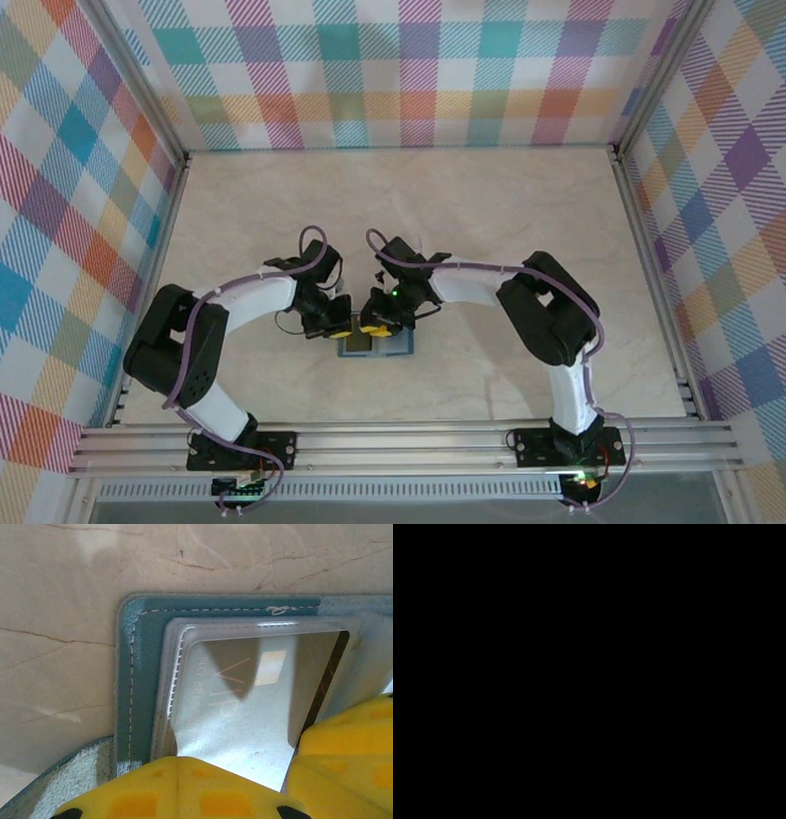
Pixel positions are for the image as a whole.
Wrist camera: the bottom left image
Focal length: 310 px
[INFO] true distance the credit cards @ (243, 702) to the card holder @ (134, 670): 3.7 centimeters
[INFO] depth at pixel (255, 598): 8.4 centimeters
[INFO] distance from camera to pixel (390, 529): 9.4 centimeters
[INFO] camera range to pixel (194, 593): 7.7 centimeters
[INFO] distance from pixel (1, 590) to pixel (390, 529): 10.6 centimeters
